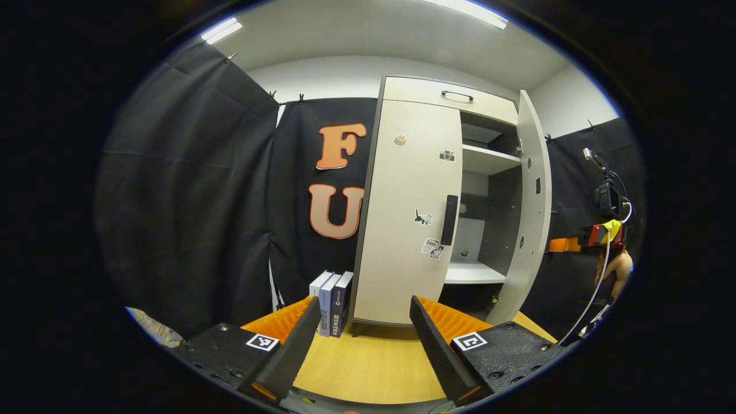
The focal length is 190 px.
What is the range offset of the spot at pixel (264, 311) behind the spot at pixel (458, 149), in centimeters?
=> Subtracting the depth of the spot at pixel (458, 149) from that of the spot at pixel (264, 311) gives 41.5 cm.
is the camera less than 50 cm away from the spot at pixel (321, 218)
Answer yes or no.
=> no
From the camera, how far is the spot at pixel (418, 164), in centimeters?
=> The depth at the spot at pixel (418, 164) is 48.5 cm.
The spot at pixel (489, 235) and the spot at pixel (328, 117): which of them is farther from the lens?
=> Measured from the camera, the farther of the spot at pixel (489, 235) and the spot at pixel (328, 117) is the spot at pixel (328, 117).
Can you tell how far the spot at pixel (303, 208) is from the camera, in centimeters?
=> Looking through the camera, the spot at pixel (303, 208) is about 100.4 cm away.
